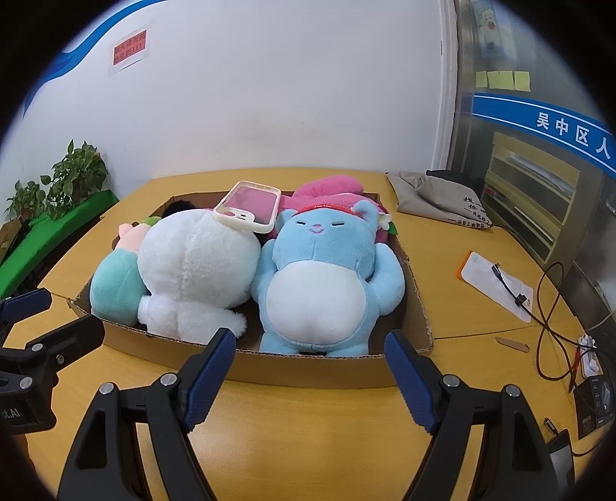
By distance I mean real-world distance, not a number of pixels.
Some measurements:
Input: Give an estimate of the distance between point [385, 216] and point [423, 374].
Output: 0.263 meters.
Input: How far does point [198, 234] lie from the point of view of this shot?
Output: 0.234 meters.
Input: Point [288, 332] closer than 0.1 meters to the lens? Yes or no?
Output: No.
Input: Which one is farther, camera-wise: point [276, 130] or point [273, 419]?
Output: Point [276, 130].
